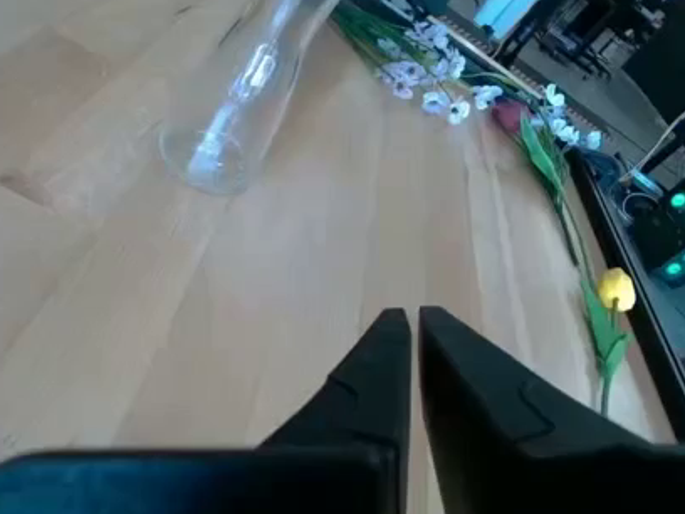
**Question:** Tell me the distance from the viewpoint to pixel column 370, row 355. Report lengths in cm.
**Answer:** Looks like 8.1 cm.

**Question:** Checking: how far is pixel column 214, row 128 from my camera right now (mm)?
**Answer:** Depth: 342 mm.

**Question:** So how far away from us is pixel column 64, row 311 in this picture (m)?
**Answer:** It's roughly 0.217 m from the lens.

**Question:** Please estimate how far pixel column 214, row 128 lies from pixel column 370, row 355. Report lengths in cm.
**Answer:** Straight line: 29.0 cm.

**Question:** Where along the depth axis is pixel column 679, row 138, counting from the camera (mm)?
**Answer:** Estimated at 3822 mm.

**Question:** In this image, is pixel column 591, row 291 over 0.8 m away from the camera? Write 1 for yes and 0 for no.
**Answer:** 0

